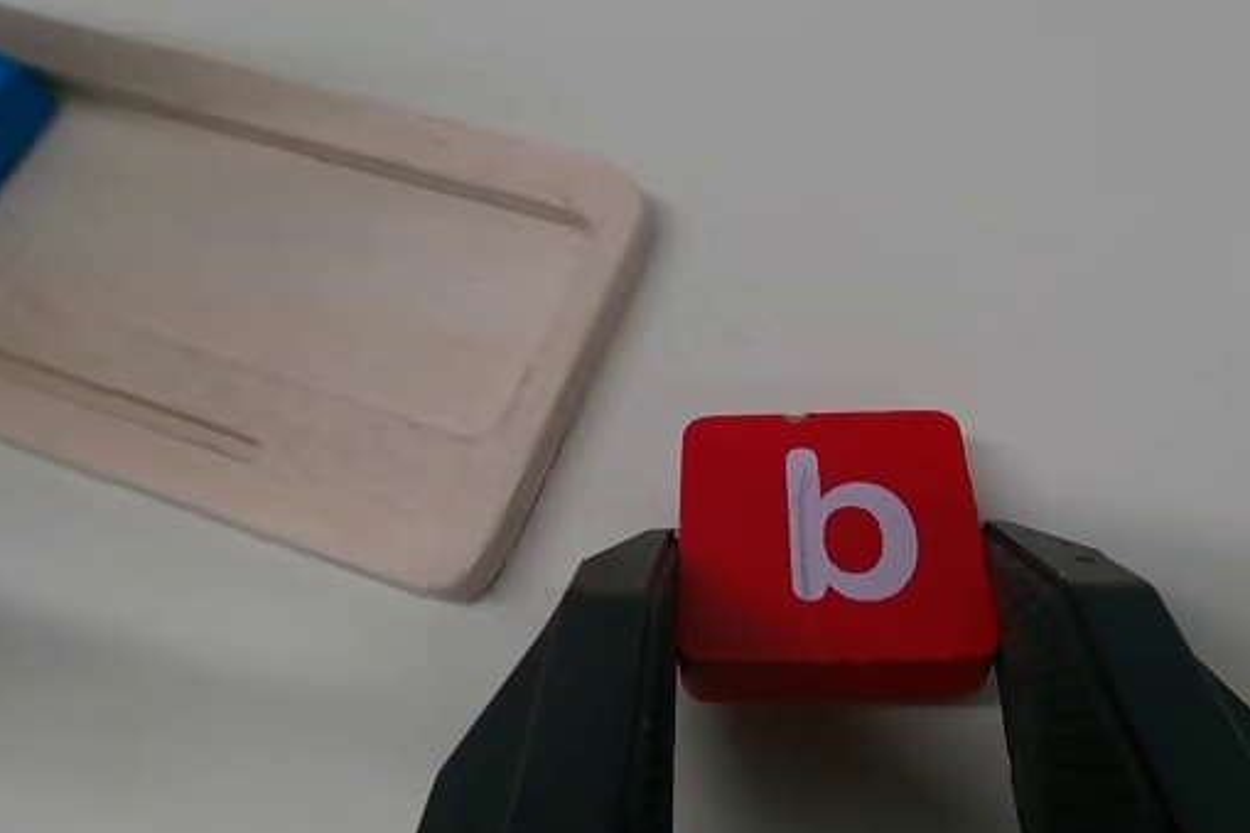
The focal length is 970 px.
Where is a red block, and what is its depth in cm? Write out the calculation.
Position in the image: (831, 581)
Edge pixels: (681, 556), (983, 556)
Size in the image = 983 - 681 = 302 px
True size ~ 3.0 cm
Distance from the camera = focal length * true size / size in the image = 970 * 3.0 / 302 = 9.6 cm
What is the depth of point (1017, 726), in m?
0.09
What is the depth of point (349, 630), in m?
0.13
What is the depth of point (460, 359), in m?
0.14
